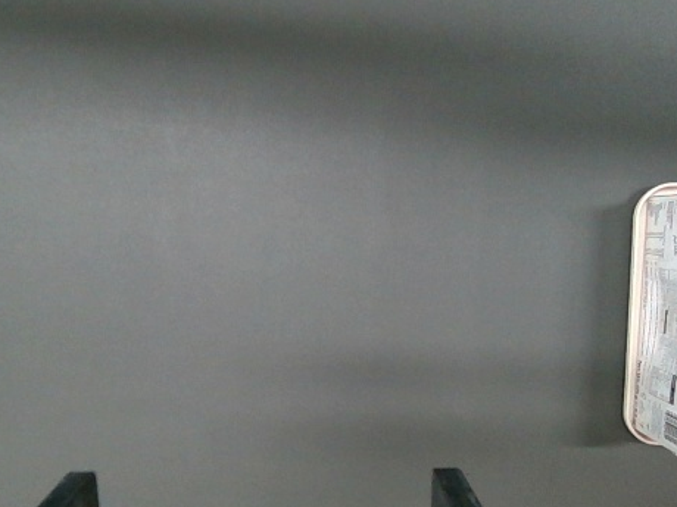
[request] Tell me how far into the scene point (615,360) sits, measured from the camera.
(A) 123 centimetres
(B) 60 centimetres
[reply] B
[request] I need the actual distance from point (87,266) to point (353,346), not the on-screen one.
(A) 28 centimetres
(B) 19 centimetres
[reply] A
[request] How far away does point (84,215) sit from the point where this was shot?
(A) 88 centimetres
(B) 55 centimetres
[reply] B
